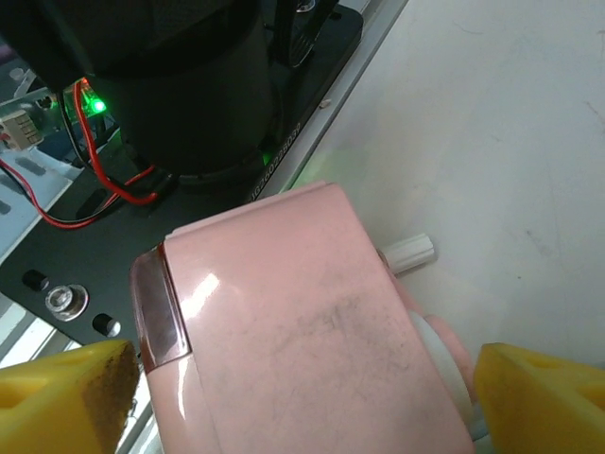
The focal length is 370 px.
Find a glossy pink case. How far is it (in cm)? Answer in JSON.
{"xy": [293, 322], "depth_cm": 8.6}
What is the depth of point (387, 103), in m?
0.180
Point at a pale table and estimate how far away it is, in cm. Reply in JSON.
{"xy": [492, 142], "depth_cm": 17.0}
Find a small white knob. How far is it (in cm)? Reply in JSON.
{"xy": [408, 253], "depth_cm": 14.7}
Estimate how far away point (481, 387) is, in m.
0.091
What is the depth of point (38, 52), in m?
0.077
